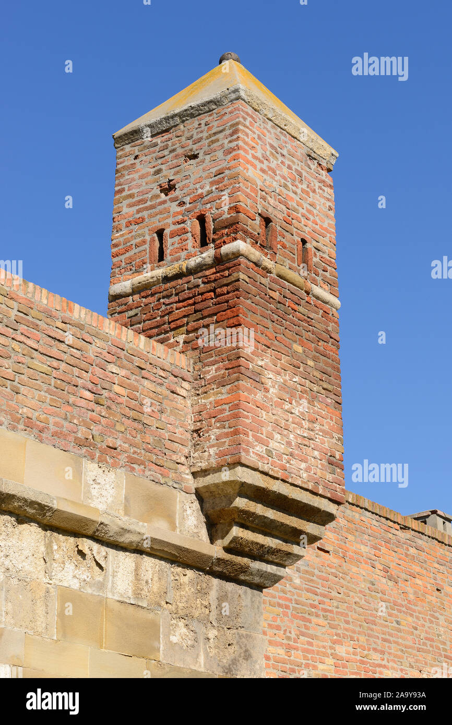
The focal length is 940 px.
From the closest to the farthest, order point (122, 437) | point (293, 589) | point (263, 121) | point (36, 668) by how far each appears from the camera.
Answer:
point (36, 668)
point (122, 437)
point (263, 121)
point (293, 589)

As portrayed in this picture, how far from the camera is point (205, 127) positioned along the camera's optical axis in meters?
8.19

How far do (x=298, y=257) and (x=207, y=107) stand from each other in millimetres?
1543

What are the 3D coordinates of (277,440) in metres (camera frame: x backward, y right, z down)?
(-7.36, 0.40, 0.61)

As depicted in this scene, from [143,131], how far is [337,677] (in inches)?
239

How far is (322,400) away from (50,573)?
2.97 m

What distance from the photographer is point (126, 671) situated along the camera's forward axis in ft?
20.9

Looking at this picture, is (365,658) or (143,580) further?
(365,658)

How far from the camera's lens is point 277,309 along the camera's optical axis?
25.6 ft

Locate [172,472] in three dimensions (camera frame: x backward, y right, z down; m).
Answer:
(-7.14, -0.41, 0.84)

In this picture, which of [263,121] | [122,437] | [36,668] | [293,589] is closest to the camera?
[36,668]

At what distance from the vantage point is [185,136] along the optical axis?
8.33 metres

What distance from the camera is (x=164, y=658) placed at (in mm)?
6676

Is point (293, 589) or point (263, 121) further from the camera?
point (293, 589)

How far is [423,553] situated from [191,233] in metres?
6.60

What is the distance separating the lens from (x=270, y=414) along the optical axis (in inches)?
290

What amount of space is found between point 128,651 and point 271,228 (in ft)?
12.0

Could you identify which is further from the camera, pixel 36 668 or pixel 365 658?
pixel 365 658

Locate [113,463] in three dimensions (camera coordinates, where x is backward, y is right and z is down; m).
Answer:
(-6.64, -0.80, 0.72)

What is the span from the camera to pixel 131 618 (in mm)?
6496

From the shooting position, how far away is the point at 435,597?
12.5 metres

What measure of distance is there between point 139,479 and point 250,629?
5.37 ft
